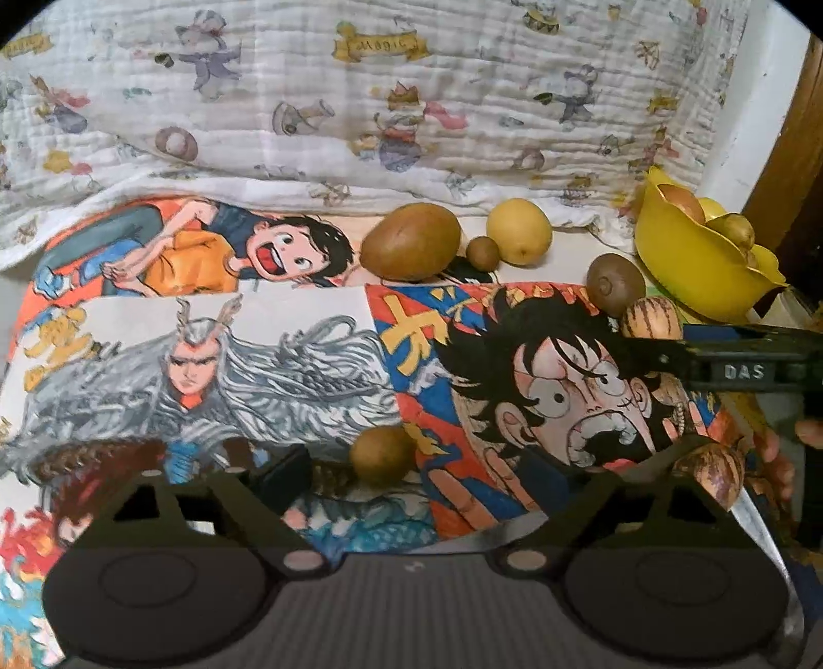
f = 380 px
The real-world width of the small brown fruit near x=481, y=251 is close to 1.1 inches.
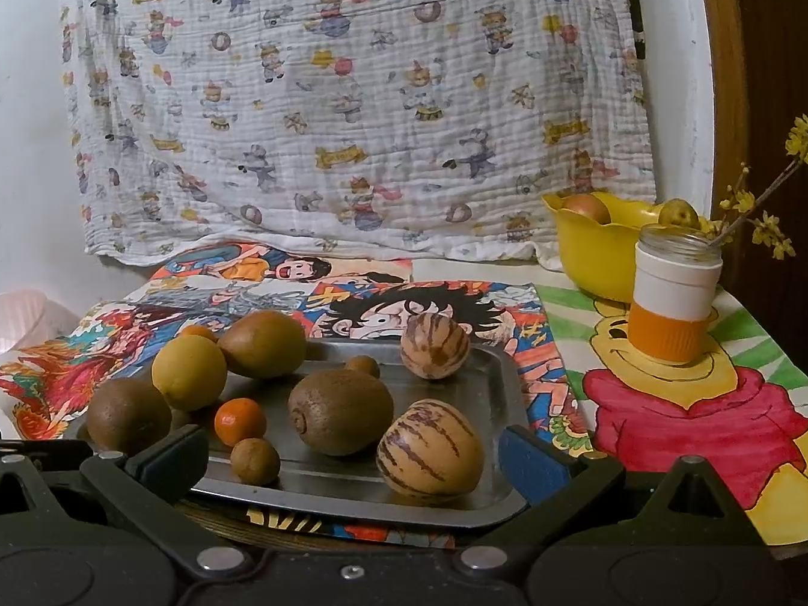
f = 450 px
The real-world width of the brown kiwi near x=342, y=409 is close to 2.4 inches.
